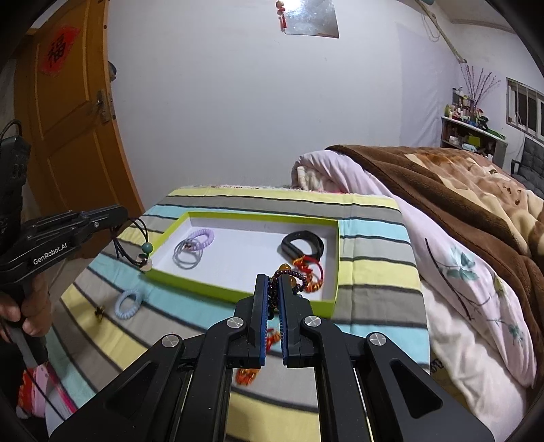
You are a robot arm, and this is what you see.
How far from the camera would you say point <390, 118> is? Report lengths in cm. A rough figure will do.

about 135 centimetres

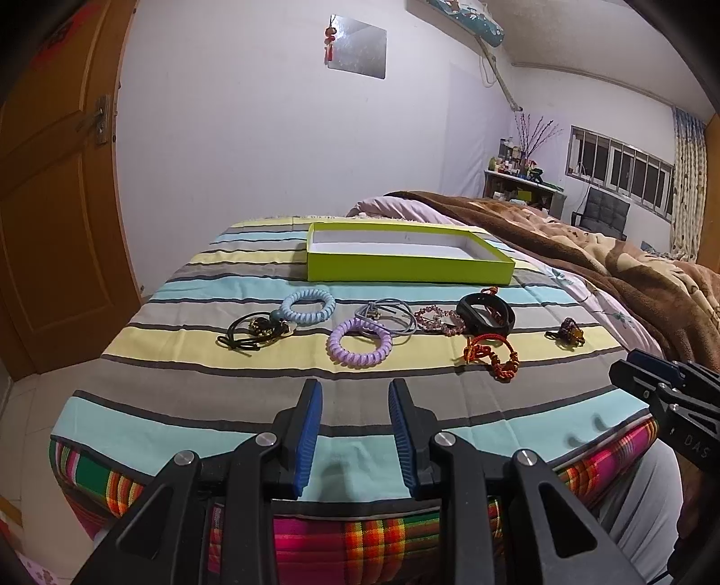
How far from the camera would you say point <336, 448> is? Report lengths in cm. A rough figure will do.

about 14 centimetres

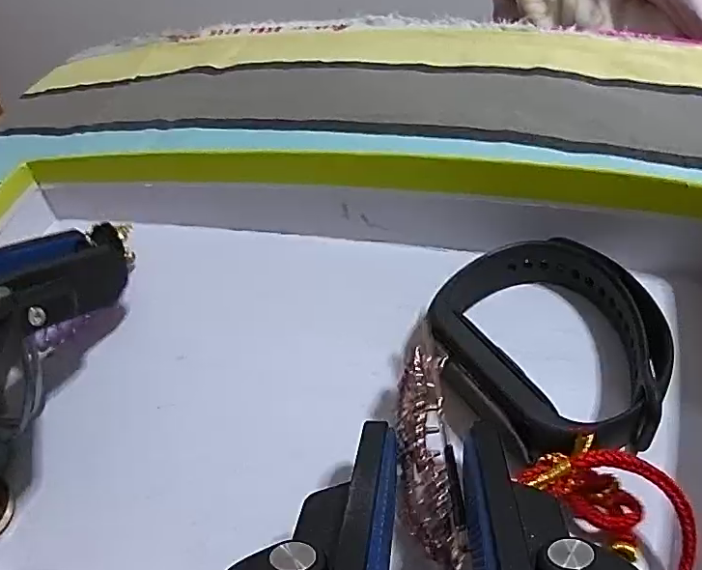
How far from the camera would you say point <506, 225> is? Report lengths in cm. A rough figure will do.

about 17 centimetres

